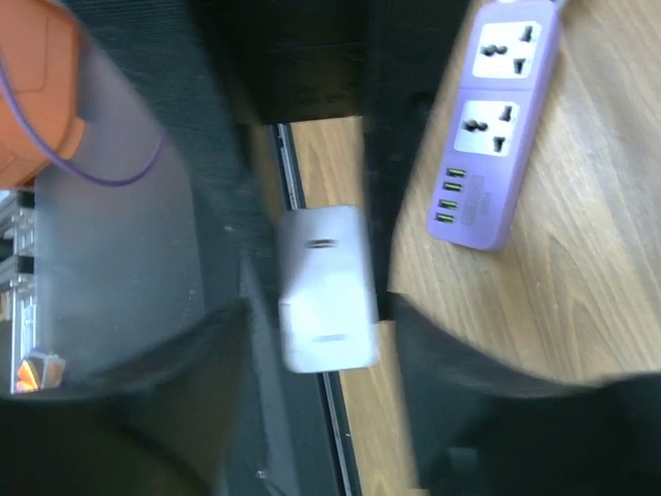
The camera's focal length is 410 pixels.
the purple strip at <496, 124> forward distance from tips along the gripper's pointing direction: 148 mm
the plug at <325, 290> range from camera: 137 mm
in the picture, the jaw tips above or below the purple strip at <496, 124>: below
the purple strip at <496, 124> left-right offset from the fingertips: 111 mm right
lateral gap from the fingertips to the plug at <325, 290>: 3 mm right
